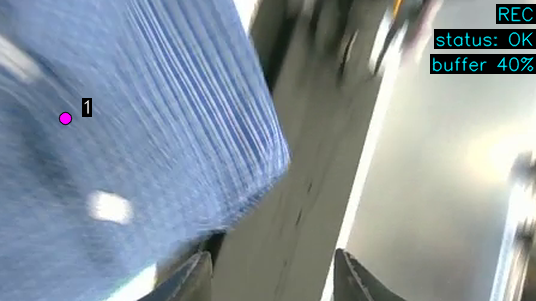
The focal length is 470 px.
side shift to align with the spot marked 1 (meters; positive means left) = +0.09
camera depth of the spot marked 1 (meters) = 0.19
